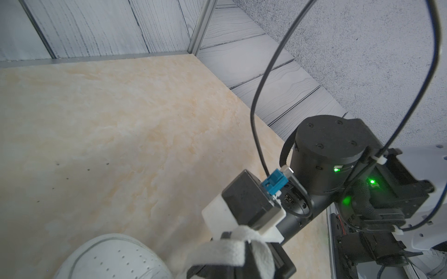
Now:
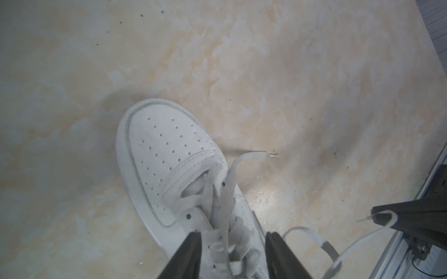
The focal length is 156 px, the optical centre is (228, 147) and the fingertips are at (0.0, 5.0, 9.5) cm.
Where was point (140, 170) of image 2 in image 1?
out of view
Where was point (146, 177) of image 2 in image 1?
out of view
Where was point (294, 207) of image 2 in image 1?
out of view
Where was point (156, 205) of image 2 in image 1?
out of view
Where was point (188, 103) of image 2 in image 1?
[130, 229]
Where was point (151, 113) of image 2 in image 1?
[98, 251]
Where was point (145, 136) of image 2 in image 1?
[91, 275]
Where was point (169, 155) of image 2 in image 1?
out of view
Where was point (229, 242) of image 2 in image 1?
out of view
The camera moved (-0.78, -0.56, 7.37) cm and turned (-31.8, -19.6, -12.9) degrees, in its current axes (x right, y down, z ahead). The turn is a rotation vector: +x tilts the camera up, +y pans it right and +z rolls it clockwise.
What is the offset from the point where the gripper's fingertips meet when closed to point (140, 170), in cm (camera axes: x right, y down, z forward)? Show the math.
Same point in image 1: out of view, so can't triangulate
Depth ≈ 12.7 cm
Right of the camera ≈ -7.2 cm
Down from the camera ≈ 1.7 cm
From the fingertips = (right, down, depth) - fingertips = (-7.2, 1.7, 12.7) - (0.0, 5.0, 9.5) = (-7.2, -3.3, 3.2) cm
Would closing now pinch that exact spot? no
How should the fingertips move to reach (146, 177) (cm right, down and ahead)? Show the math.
Same point in image 1: out of view, so can't triangulate
Depth ≈ 12.6 cm
Right of the camera = (x - centre x) · depth / focal length = (146 - 228) · 12.6 / 156 = -6.6 cm
Down from the camera = (y - centre y) · depth / focal length = (177 - 147) · 12.6 / 156 = 2.4 cm
From the fingertips = (right, down, depth) - fingertips = (-6.6, 2.4, 12.6) - (0.0, 5.0, 9.5) = (-6.6, -2.6, 3.1) cm
Would closing now pinch that exact spot? no
